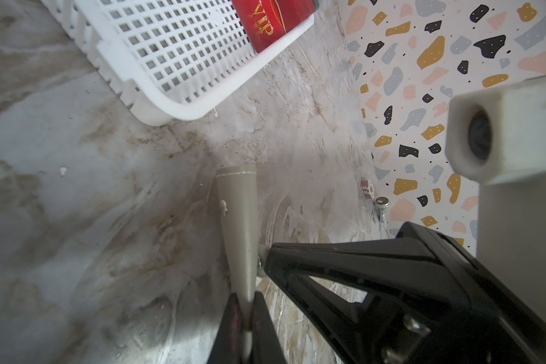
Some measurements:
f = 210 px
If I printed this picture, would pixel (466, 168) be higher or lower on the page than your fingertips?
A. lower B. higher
B
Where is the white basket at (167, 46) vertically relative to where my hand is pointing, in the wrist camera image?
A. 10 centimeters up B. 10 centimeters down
A
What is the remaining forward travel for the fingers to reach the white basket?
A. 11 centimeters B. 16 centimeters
A
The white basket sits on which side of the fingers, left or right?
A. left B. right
A
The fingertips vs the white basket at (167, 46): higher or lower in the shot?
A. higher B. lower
B
